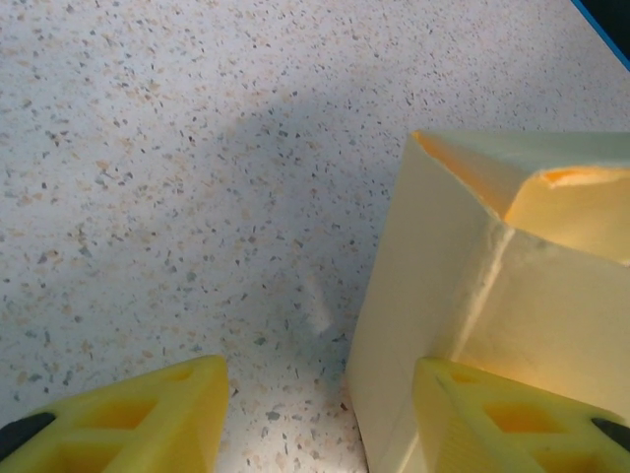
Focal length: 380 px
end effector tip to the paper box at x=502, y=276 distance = 4.8 cm
